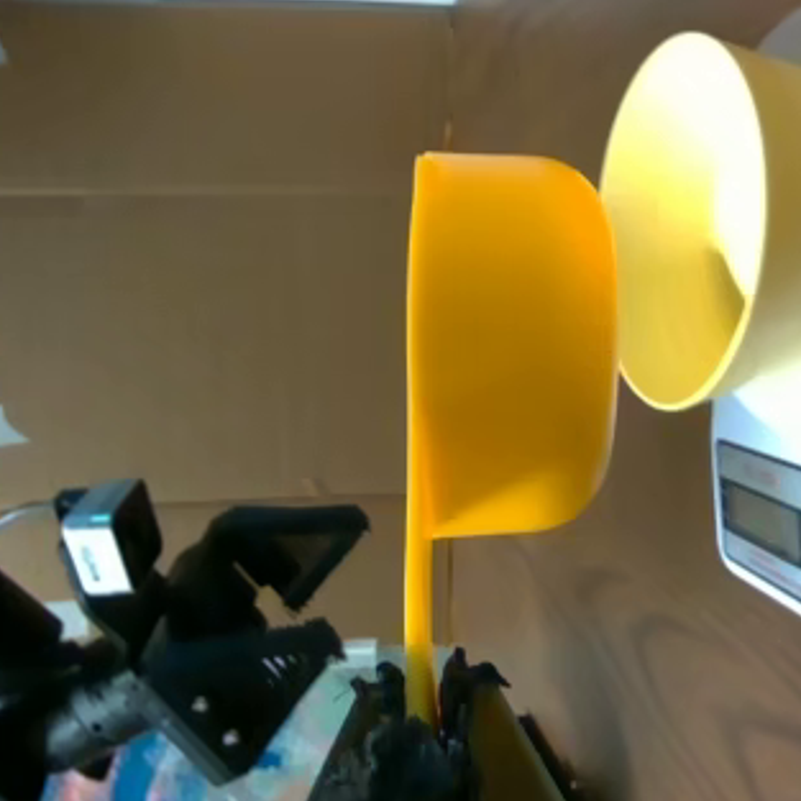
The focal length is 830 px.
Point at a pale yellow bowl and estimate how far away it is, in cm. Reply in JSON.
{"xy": [722, 226], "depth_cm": 31.4}
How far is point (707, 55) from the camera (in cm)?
24.8
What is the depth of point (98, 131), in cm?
97.9
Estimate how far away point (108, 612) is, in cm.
38.1
